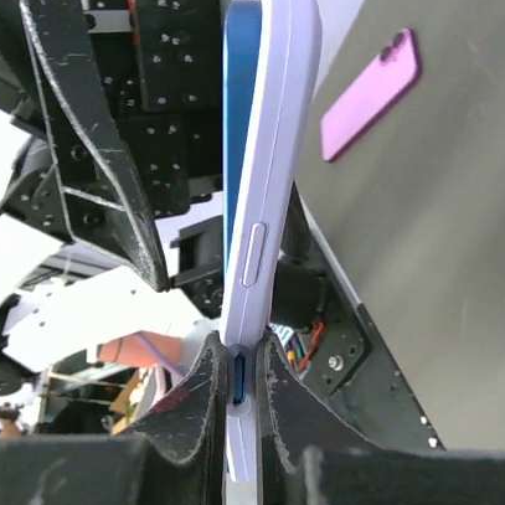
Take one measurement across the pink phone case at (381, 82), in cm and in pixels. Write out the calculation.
True size: about 14.9 cm
Opposite edges: (321, 147), (415, 47)
Size in the image = sqrt((415 - 321)^2 + (147 - 47)^2) = 137 px
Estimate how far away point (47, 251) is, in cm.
36.4
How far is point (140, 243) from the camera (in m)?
0.177
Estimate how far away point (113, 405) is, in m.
2.846
